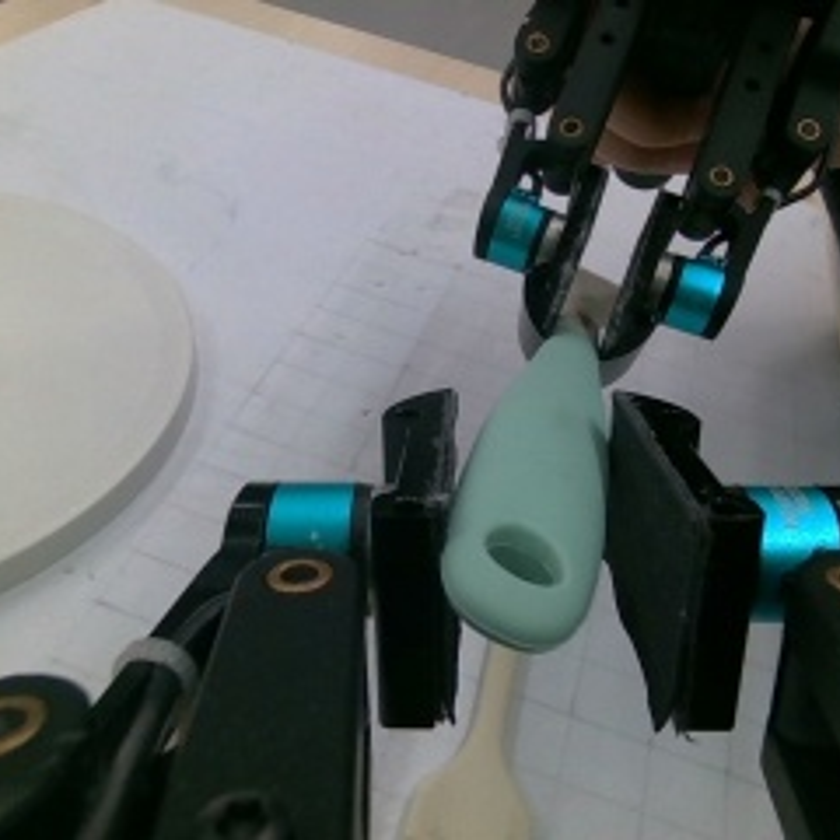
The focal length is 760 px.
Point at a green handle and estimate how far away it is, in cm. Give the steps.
Location: (523, 551)
Opposite edges: (462, 470), (603, 496)
Apparent span = √((603 − 462)² + (496 − 470)²) = 143 px
Real span ≈ 1.7 cm
Distance from the camera = focal length × real span / apparent span = 760 × 1.7 / 143 = 9.0 cm
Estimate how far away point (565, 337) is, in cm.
15.3
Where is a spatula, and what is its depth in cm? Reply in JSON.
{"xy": [467, 806], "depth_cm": 19.8}
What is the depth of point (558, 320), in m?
0.16
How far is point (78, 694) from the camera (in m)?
0.06
